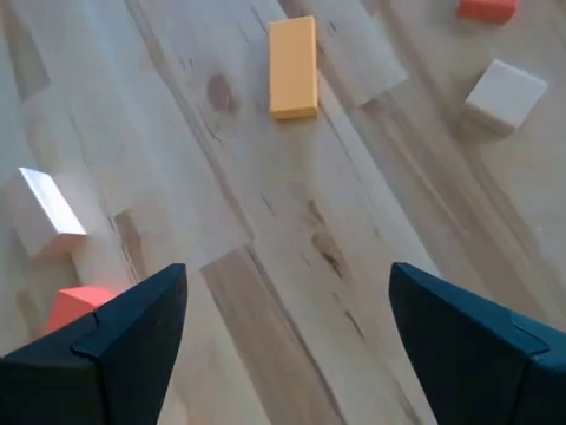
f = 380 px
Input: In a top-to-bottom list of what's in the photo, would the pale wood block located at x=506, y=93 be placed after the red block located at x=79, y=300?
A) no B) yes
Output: A) no
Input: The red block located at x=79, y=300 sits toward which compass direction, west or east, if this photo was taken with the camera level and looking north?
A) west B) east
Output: A) west
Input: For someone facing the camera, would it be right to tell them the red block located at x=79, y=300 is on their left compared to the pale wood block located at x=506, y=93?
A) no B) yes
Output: A) no
